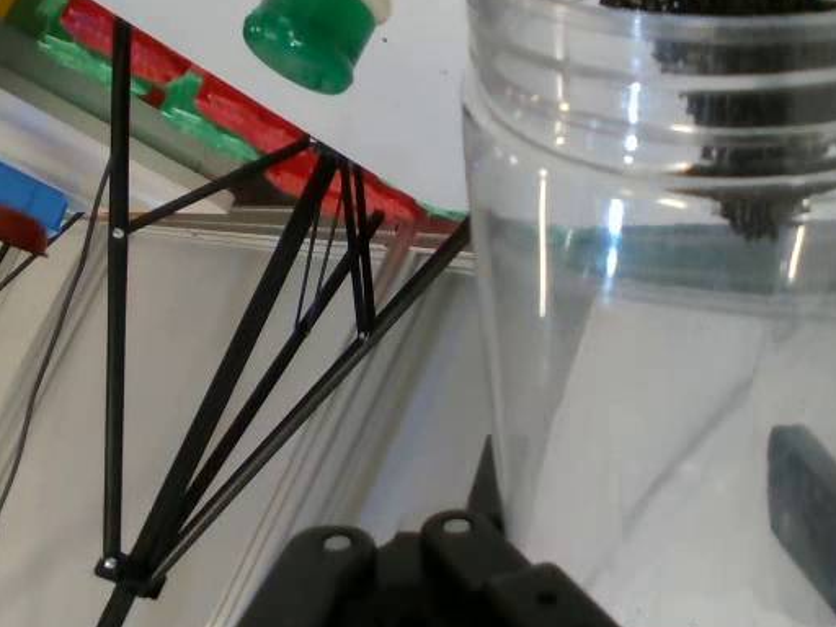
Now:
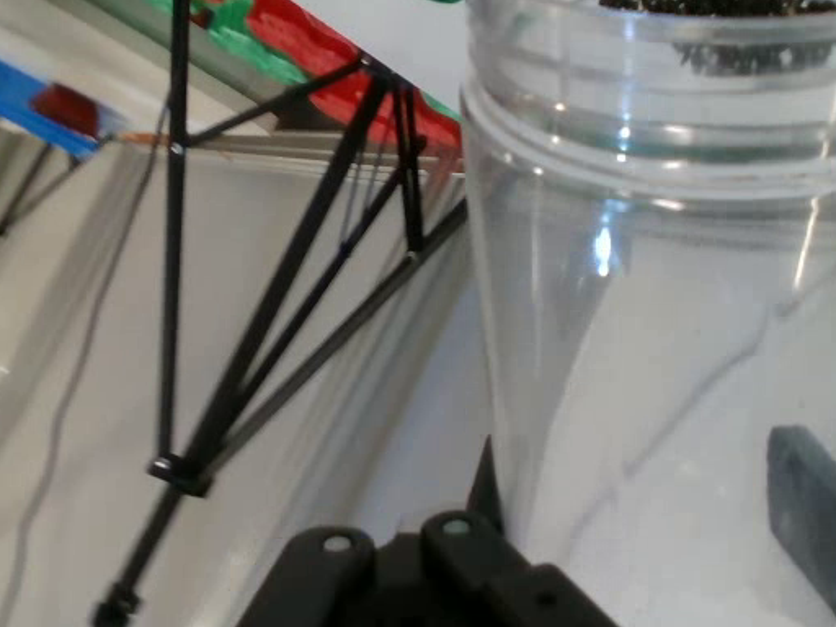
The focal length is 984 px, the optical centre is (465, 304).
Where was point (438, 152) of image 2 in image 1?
[396, 226]
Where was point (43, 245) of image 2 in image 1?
[12, 326]
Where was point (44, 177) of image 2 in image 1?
[13, 259]
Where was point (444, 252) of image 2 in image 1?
[408, 321]
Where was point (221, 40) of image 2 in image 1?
[172, 119]
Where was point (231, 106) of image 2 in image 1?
[184, 185]
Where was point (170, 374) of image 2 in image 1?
[116, 467]
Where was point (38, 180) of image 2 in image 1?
[6, 263]
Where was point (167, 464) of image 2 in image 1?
[116, 564]
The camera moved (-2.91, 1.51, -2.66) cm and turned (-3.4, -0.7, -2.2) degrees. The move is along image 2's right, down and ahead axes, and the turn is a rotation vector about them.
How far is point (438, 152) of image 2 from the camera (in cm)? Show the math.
Match in image 1: (396, 226)
Lens distortion: small
With the camera's turn undone = (396, 226) rotated by (3.4, 0.7, 2.2) degrees = (412, 165)
Disparity in x = 412 − 438 = -26 px
Pixels from centre = 412 − 465 = -53 px
Depth = (focal length × move right − pixels from centre × move ahead) / disparity = (984 × (-2.91) − (-53) × (-2.66)) / (-26) = (-2863.44 − 140.98) / (-26) = -3004.42 / (-26) = 115.6 cm
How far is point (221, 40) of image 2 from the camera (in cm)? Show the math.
Match in image 1: (172, 119)
Lens distortion: small
With the camera's turn undone = (172, 119) rotated by (3.4, 0.7, 2.2) degrees = (190, 48)
Disparity in x = 190 − 221 = -31 px
Pixels from centre = 190 − 465 = -275 px
Depth = (focal length × move right − pixels from centre × move ahead) / disparity = (984 × (-2.91) − (-275) × (-2.66)) / (-31) = (-2863.44 − 731.5) / (-31) = -3594.94 / (-31) = 116.0 cm
